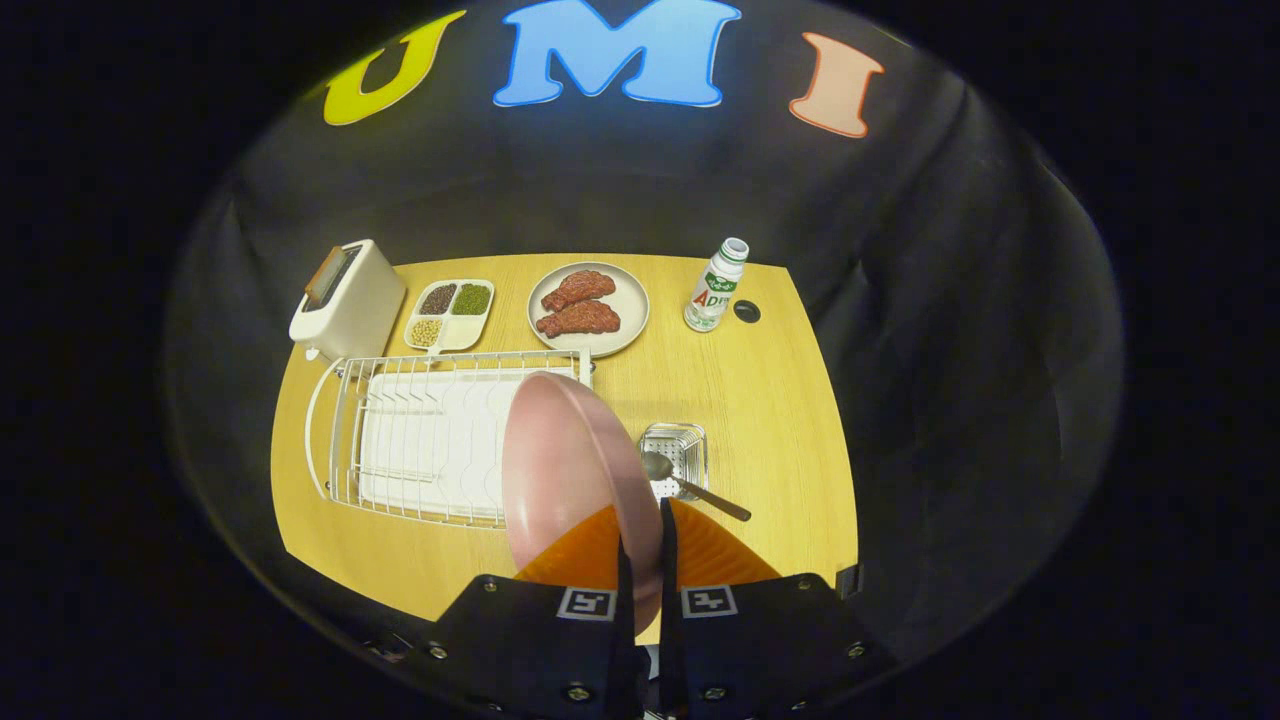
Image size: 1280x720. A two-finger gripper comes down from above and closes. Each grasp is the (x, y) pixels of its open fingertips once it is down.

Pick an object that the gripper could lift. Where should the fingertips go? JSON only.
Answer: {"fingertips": [[706, 254], [749, 271]]}

